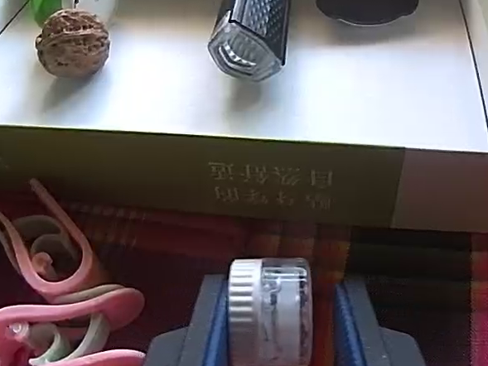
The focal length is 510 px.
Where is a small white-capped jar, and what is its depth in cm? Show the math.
Position in the image: (271, 325)
Endpoints: (228, 314), (312, 314)
Apparent size = 312 − 228 = 84 px
True size ≈ 1.8 cm
Depth = focal length × true size / apparent size = 510 × 1.8 / 84 = 10.9 cm
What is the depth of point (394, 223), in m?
0.14
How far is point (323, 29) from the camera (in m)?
0.21
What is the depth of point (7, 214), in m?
0.16
